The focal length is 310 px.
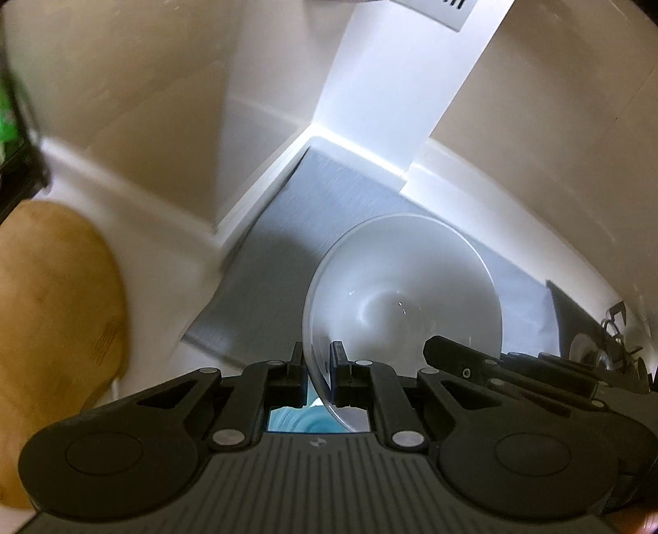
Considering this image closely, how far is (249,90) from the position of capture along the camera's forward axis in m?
0.171

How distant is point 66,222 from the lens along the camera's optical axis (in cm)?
24.2

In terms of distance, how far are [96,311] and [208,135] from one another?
0.182 meters

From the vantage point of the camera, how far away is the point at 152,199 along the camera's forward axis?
0.237 m

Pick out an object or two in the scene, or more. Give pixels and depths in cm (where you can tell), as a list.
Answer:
- gas burner (608,333)
- wooden board (54,287)
- grey mat (287,229): 32.4 cm

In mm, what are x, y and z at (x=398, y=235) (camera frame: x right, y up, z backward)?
(39, 22, -152)

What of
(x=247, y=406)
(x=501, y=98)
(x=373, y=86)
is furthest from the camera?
(x=501, y=98)

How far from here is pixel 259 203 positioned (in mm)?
291

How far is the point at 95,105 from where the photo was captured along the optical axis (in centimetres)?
16.2

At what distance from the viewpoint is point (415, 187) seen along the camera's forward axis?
1.470 feet

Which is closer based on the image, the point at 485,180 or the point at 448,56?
the point at 448,56

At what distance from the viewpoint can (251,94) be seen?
0.580ft

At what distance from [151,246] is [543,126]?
57.2 centimetres

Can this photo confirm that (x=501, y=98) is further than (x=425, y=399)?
Yes

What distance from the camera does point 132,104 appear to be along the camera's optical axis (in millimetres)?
156

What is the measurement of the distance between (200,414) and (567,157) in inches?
23.32

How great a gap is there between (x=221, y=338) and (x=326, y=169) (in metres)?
0.244

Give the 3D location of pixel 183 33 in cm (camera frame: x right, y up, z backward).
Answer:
(-7.2, 12.8, -10.9)
